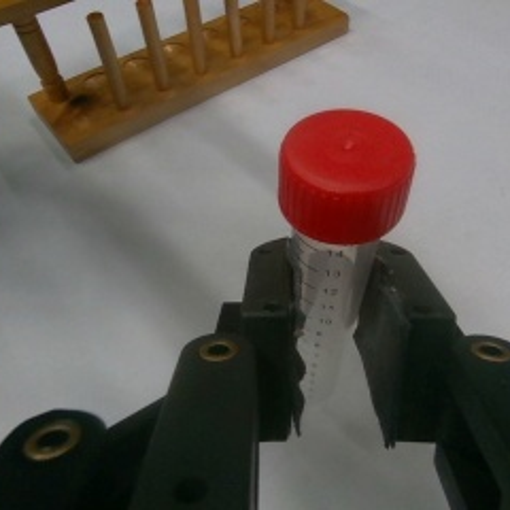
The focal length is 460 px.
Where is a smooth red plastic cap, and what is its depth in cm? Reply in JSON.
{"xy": [347, 151], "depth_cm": 6.0}
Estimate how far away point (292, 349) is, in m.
0.078
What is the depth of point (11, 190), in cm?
27.9
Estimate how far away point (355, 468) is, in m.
0.181
